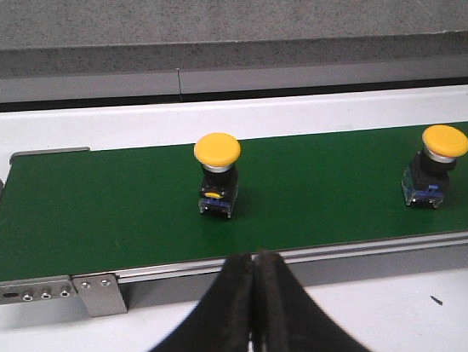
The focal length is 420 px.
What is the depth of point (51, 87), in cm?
56.8
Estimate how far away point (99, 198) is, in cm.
39.4
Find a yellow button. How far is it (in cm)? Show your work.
Pixel: (216, 149)
Endpoints: (194, 150), (240, 150)
Apparent span = 240 - 194 = 46 px
Physical span ≈ 3.7 cm
Distance from the camera = focal length · physical span / apparent span = 420 · 3.7 / 46 = 33.8 cm
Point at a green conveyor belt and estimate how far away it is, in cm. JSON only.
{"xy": [101, 210], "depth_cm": 38.4}
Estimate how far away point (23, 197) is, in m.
0.391
